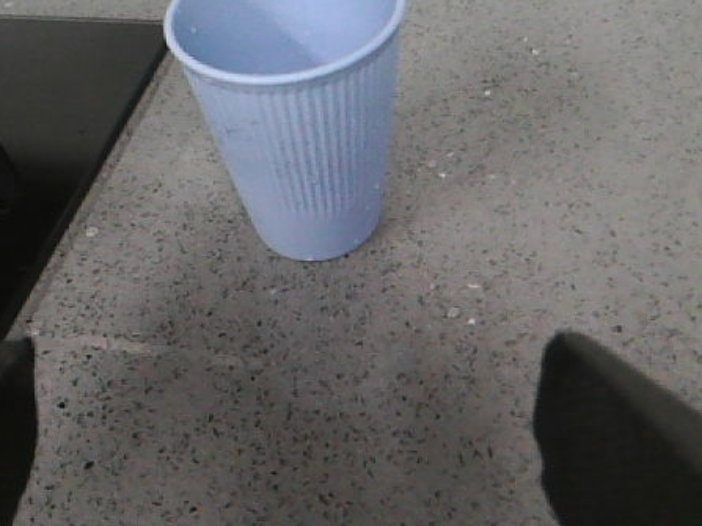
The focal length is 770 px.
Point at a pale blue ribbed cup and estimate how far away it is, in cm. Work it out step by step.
Location: (281, 35)
Edges: (215, 140), (396, 54)
Span in the image = √((396 − 215)² + (140 − 54)²) = 200 px
Physical span ≈ 6.9 cm
Distance = focal length × physical span / span in the image = 770 × 6.9 / 200 = 26.6 cm
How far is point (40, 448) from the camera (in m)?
0.28
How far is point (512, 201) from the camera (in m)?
0.33
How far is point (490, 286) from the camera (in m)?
0.30
